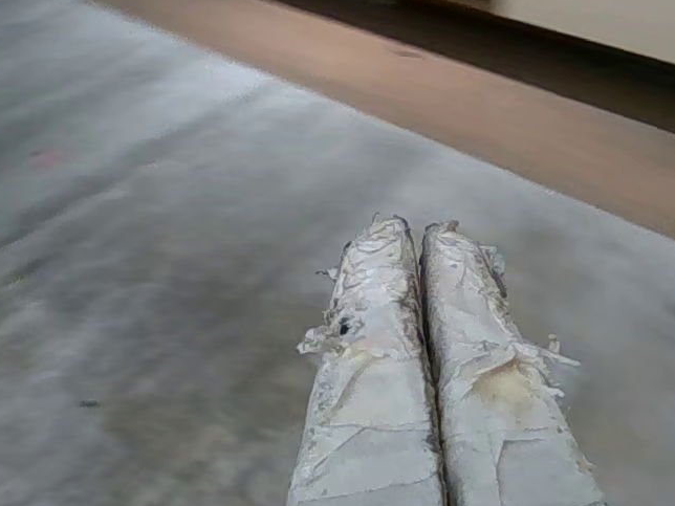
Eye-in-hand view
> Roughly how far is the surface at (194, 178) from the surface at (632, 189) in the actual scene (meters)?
0.791
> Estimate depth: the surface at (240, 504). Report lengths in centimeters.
77.3
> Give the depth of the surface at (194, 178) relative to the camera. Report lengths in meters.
1.278
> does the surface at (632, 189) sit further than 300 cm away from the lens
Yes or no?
no
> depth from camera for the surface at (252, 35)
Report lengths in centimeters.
176.8
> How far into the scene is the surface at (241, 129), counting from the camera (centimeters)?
140.9
